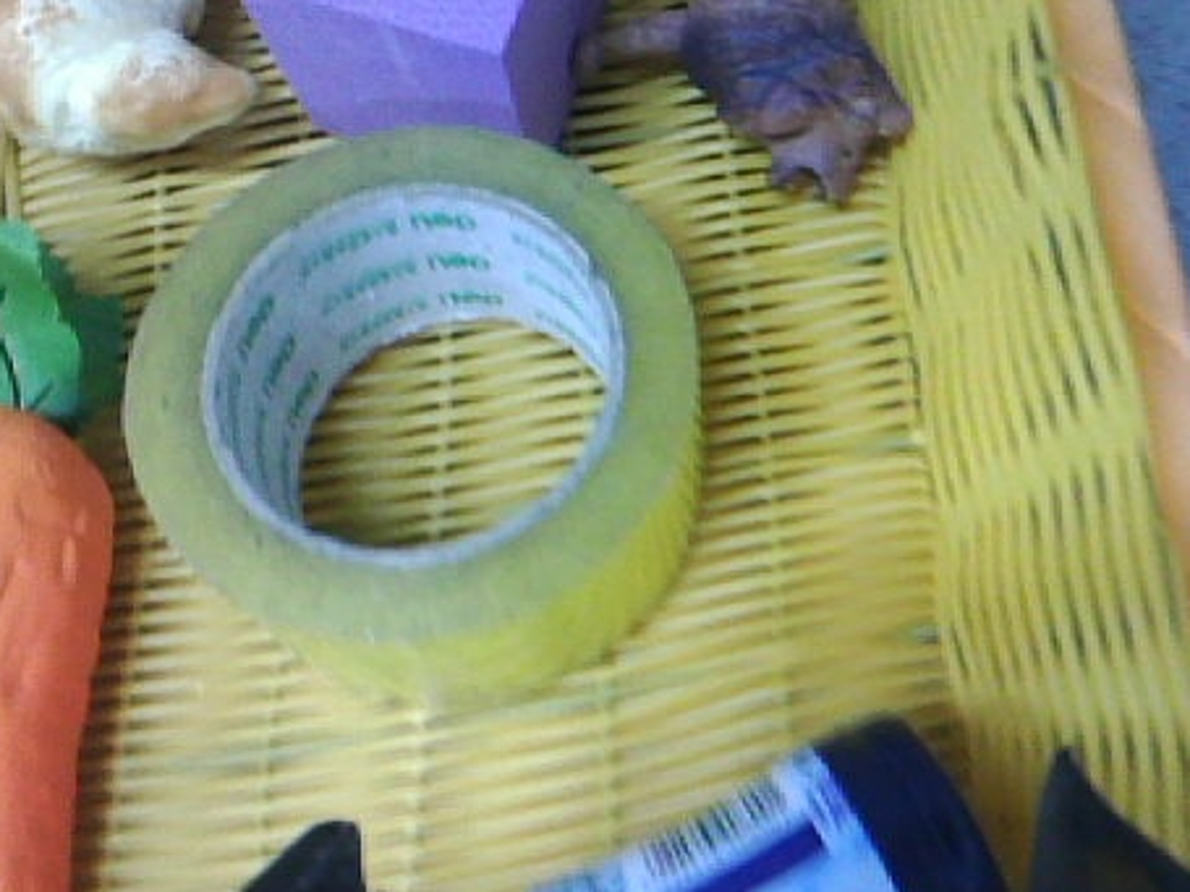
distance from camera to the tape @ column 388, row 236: 27.4 centimetres.
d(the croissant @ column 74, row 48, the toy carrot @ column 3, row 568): 11.9 centimetres.
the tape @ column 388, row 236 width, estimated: 11.9 centimetres.
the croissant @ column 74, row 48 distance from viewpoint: 29.0 centimetres.
